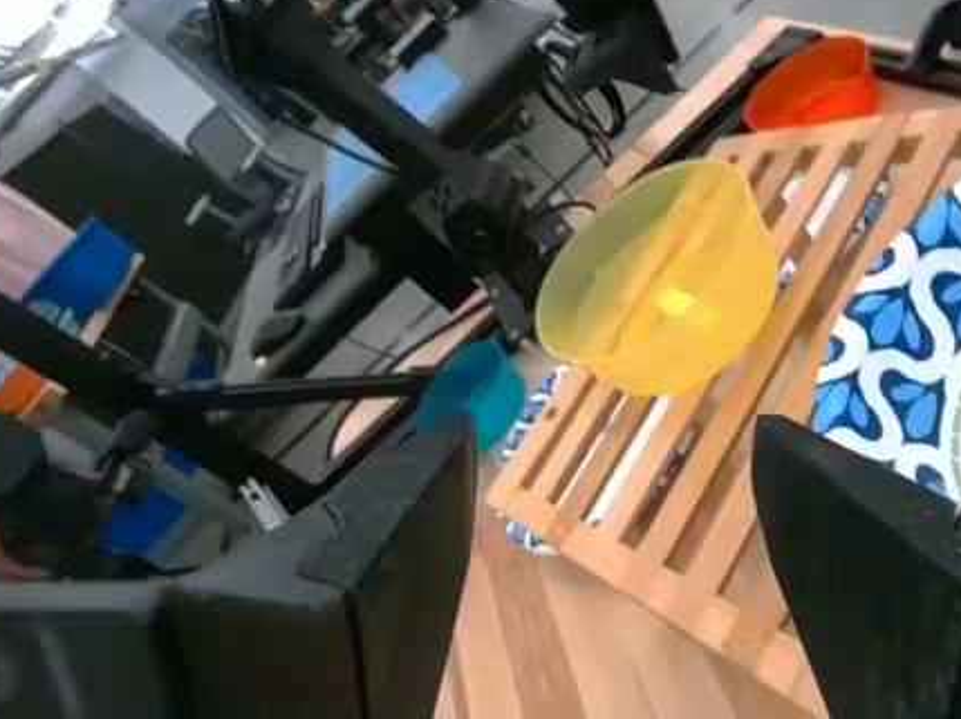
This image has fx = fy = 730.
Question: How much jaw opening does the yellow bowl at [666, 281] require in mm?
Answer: 102

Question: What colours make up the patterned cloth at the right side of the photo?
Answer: Blue and white

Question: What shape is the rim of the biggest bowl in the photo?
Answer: Its rim is rounded, with a pointed part like a spout.

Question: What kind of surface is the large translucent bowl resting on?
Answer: A slatted wooden rack

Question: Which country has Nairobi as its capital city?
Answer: Nairobi is the capital of Kenya.

